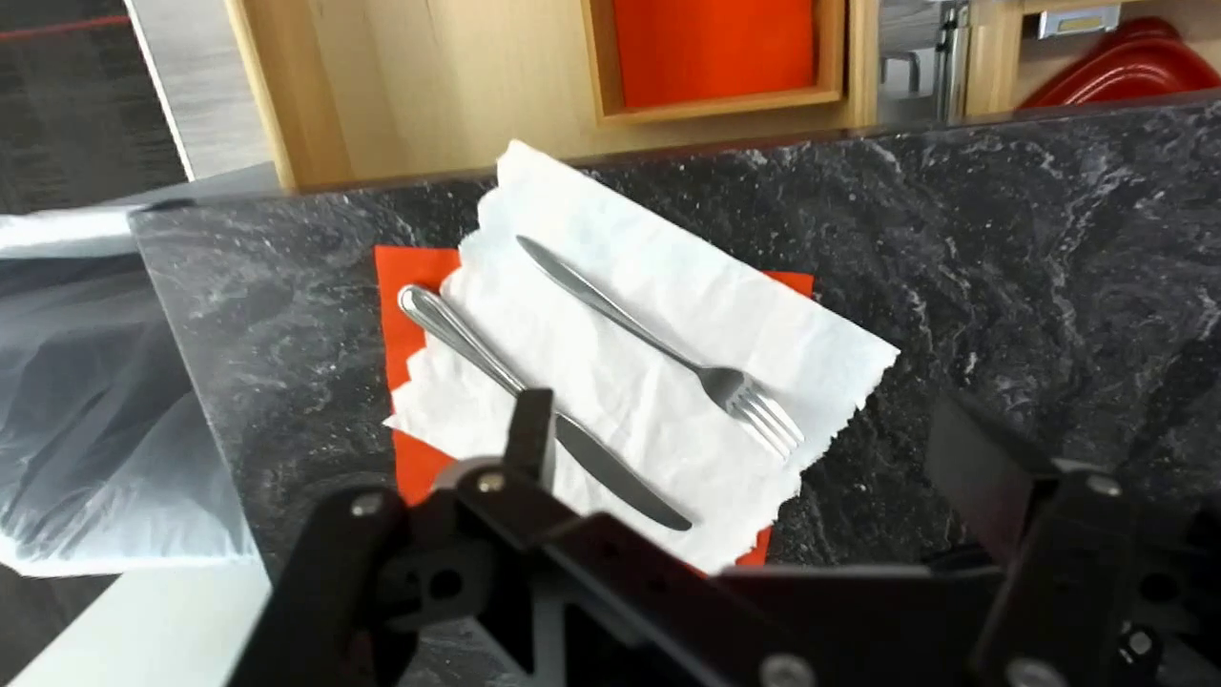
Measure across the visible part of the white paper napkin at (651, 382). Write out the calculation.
Physical size ≈ 23.8 cm
Edge pixels: (455, 273), (806, 468)
Size in the image = √((806 - 455)² + (468 - 273)²) = 402 px
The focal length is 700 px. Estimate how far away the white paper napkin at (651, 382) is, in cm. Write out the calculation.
Depth = focal length × physical size / size in the image = 700 × 23.8 / 402 = 41.4 cm
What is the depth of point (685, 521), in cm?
45.3
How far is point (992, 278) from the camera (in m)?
0.37
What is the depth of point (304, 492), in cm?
47.3
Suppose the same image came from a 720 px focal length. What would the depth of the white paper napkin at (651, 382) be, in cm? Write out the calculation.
Depth = focal length × physical size / size in the image = 720 × 23.8 / 402 = 42.6 cm
